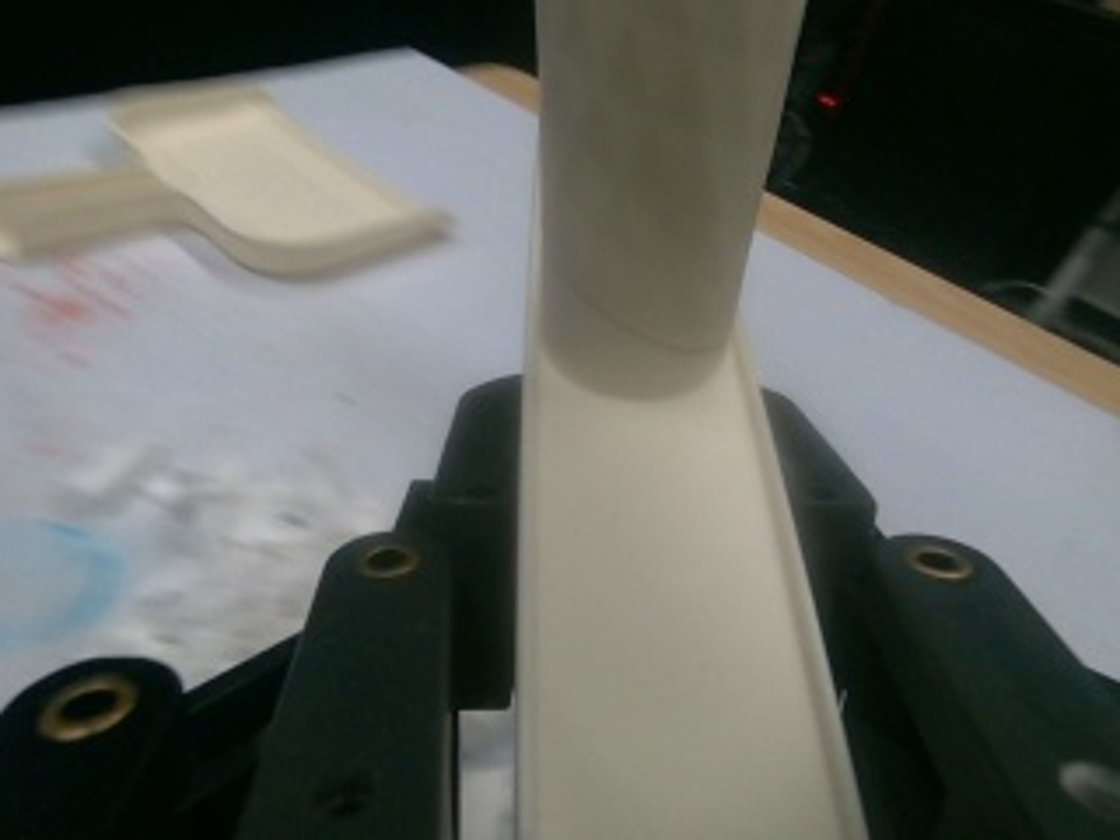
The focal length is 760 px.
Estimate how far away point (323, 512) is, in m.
0.235
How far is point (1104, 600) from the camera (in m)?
0.268
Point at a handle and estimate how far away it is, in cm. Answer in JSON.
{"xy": [15, 218], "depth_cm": 30.2}
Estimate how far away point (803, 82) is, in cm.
178.7
